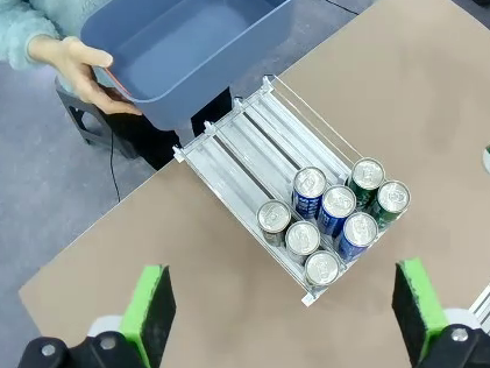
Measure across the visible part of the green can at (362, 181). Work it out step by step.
True size ~ 4.7 cm
Opposite edges: (350, 175), (377, 190)
Size in the image = sqrt((377 - 350)**2 + (190 - 175)**2) = 31 px
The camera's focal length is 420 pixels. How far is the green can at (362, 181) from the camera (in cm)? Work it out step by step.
Depth = focal length * true size / size in the image = 420 * 4.7 / 31 = 63.7 cm
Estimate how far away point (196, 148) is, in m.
0.800
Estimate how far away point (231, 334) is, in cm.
66.2
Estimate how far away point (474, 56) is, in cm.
90.7
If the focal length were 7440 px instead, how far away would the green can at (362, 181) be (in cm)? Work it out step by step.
Depth = focal length * true size / size in the image = 7440 * 4.7 / 31 = 1128.0 cm
